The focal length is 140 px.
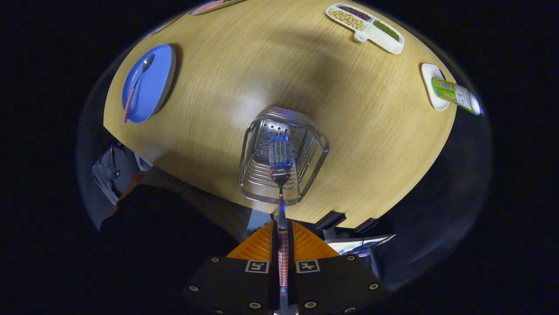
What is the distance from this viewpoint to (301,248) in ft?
0.284

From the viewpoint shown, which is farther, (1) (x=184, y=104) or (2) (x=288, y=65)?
(1) (x=184, y=104)

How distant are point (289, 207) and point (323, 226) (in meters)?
0.121

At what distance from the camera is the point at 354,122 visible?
0.651 feet

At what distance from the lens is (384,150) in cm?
22.3

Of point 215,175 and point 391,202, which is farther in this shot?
point 391,202

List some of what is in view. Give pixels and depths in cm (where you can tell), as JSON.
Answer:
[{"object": "plate", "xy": [157, 87]}, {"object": "fork", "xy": [280, 168], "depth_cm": 16.5}, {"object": "wire holder", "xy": [262, 175]}]

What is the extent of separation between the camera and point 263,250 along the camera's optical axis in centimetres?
8.5

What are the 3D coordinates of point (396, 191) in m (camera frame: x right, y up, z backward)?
(0.305, -0.087, -0.289)

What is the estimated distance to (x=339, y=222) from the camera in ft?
1.045

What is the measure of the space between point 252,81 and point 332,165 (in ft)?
0.661

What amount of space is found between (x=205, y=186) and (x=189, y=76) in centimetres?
25.3

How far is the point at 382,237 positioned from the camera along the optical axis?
1.588 feet

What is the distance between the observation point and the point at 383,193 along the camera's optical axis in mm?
287

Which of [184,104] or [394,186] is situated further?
[394,186]

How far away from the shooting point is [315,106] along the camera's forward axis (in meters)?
0.188

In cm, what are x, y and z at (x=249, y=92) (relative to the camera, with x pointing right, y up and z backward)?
(-4.8, 11.6, -17.7)

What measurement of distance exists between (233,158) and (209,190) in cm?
12.1
